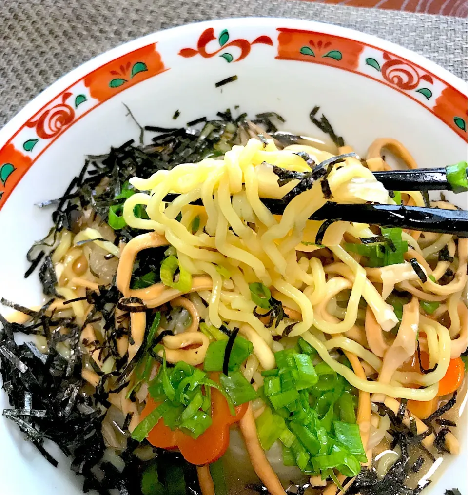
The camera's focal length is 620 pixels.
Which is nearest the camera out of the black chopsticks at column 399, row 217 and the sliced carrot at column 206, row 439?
The black chopsticks.
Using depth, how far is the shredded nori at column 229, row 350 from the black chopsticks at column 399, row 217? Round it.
7cm.
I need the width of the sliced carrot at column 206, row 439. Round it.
3cm.
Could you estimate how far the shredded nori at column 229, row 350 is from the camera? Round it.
20cm.
